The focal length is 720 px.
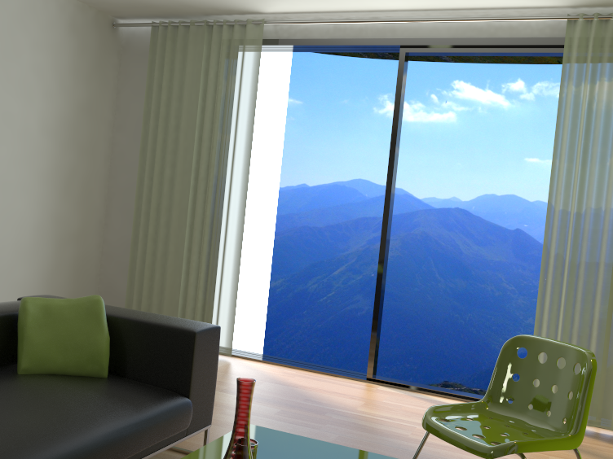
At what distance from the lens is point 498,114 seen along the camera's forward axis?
10993 mm

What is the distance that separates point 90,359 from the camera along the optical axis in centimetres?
308

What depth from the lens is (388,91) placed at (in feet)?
37.3

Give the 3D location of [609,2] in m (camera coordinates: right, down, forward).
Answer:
(1.84, -1.39, 4.50)

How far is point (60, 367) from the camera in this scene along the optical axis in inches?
120

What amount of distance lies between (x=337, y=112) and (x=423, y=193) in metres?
1.84

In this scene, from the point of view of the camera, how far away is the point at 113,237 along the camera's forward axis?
604 cm

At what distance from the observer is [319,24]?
5.28 meters

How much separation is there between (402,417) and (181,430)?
5.90ft

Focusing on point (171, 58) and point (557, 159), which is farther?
point (171, 58)

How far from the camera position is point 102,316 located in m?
3.16

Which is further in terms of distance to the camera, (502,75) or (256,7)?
(502,75)

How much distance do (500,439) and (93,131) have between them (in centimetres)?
425

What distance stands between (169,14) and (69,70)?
2.97ft

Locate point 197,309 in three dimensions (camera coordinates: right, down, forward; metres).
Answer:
(-0.85, 0.62, 5.59)

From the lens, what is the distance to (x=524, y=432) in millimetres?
2880

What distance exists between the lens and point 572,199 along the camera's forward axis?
4683mm

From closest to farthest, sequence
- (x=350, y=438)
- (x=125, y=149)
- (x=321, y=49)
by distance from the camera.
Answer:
(x=350, y=438)
(x=321, y=49)
(x=125, y=149)

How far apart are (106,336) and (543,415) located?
1.85 m

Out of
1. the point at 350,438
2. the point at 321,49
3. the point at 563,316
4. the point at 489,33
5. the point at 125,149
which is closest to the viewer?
the point at 350,438

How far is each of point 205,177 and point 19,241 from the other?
1.47 metres

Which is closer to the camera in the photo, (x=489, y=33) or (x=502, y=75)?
(x=489, y=33)

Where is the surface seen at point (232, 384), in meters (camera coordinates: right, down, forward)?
(-0.49, 1.02, 4.75)
